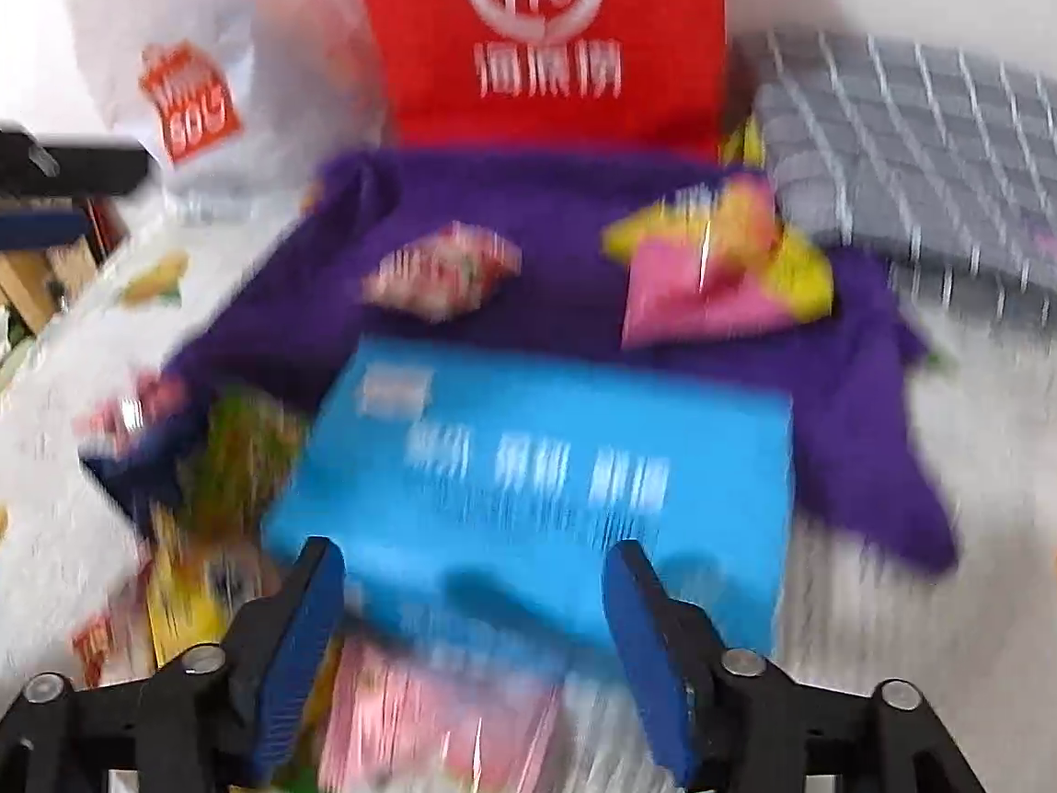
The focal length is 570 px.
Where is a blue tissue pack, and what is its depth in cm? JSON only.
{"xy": [474, 487], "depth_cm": 16.1}
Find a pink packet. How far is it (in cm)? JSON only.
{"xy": [403, 715], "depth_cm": 15.8}
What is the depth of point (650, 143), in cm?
32.8
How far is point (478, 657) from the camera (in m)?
0.181
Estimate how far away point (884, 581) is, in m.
0.169
